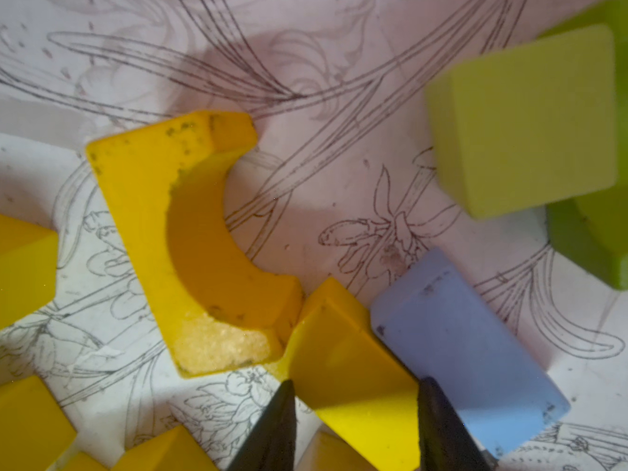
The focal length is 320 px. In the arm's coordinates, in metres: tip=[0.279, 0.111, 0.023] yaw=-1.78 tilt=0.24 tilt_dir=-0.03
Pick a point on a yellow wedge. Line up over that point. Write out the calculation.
Yellow wedge: pixel (342, 361)
Going straight down, the gripper lands at: (358, 396)
Error right in the picture ≈ -0.004 m
Error up in the picture ≈ 0.010 m
Picture right, in the arm's axes = (cos(yaw), sin(yaw)) = (cos(-1.78), sin(-1.78)) = (-0.208, -0.978)
Picture up, in the arm's axes = (-sin(yaw), cos(yaw)) = (0.978, -0.208)
Move = error right × picture right + error up × picture up = -0.004 × (-0.208, -0.978) + 0.010 × (0.978, -0.208) = (0.011, 0.002) m
New position = tip + move = (0.279, 0.111) + (0.011, 0.002) = (0.290, 0.113) m
Distance to move = √(0.011² + 0.002²) = 0.011 m
Already lined up (within 0.02 m)? 0.011 < 0.02, so yes
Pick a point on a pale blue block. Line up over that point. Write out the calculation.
Pale blue block: pixel (464, 347)
Going straight down, the gripper lands at: (358, 396)
Error right in the picture ≈ 0.031 m
Error up in the picture ≈ 0.016 m
Picture right, in the arm's axes = (cos(yaw), sin(yaw)) = (cos(-1.78), sin(-1.78)) = (-0.208, -0.978)
Picture up, in the arm's axes = (-sin(yaw), cos(yaw)) = (0.978, -0.208)
Move = error right × picture right + error up × picture up = 0.031 × (-0.208, -0.978) + 0.016 × (0.978, -0.208) = (0.009, -0.034) m
New position = tip + move = (0.279, 0.111) + (0.009, -0.034) = (0.288, 0.077) m
Distance to move = √(0.009² + (-0.034)²) = 0.035 m
Already lined up (within 0.02 m)? 0.035 ≥ 0.02, so no
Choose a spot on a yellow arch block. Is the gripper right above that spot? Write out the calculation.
Yellow arch block: pixel (200, 244)
Going straight down, the gripper lands at: (358, 396)
Error right in the picture ≈ -0.042 m
Error up in the picture ≈ 0.045 m
Picture right, in the arm's axes = (cos(yaw), sin(yaw)) = (cos(-1.78), sin(-1.78)) = (-0.208, -0.978)
Picture up, in the arm's axes = (-sin(yaw), cos(yaw)) = (0.978, -0.208)
Move = error right × picture right + error up × picture up = -0.042 × (-0.208, -0.978) + 0.045 × (0.978, -0.208) = (0.053, 0.032) m
New position = tip + move = (0.279, 0.111) + (0.053, 0.032) = (0.332, 0.143) m
Distance to move = √(0.053² + 0.032²) = 0.062 m
Lined up (within 0.02 m)? 0.062 ≥ 0.02, so no
